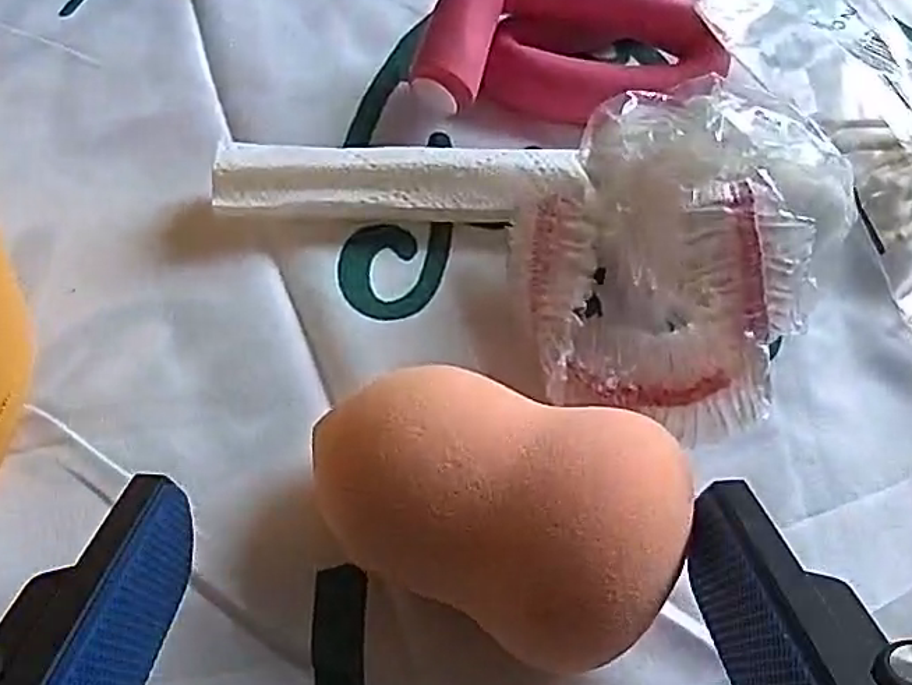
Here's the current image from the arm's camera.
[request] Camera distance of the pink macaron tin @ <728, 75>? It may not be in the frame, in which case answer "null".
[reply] null
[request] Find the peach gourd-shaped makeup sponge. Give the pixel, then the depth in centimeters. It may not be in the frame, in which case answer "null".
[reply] <504, 516>, 10.4 cm
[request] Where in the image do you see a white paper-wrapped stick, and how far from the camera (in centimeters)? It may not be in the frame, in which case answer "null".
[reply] <378, 189>, 16.6 cm
